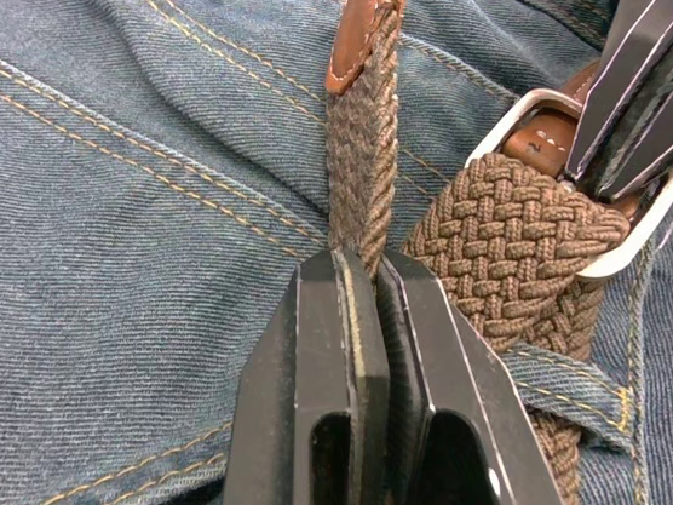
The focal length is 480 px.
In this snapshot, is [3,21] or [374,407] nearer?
[374,407]

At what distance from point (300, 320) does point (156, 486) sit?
4.1 cm

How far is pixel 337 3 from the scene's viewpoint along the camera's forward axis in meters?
0.137

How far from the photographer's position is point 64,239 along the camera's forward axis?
0.107m

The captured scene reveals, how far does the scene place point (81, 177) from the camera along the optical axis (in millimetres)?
115

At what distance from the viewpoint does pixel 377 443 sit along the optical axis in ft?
0.206

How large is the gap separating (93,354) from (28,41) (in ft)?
0.314

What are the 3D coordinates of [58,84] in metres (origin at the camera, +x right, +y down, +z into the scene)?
(-0.075, -0.045, 0.127)

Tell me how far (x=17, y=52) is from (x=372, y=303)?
0.128 m

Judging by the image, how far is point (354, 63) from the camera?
0.326 ft

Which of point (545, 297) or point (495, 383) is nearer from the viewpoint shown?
point (495, 383)

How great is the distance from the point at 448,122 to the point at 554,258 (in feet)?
0.177

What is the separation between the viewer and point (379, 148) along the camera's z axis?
85 millimetres

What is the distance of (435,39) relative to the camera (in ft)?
0.462

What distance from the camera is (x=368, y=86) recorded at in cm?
9.3

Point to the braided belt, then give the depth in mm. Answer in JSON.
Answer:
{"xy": [500, 242], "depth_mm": 91}

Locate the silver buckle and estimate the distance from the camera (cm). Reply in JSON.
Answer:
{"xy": [639, 229], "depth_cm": 9.6}

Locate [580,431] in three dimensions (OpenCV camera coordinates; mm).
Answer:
(46, 34, 89)

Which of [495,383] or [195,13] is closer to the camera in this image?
[495,383]
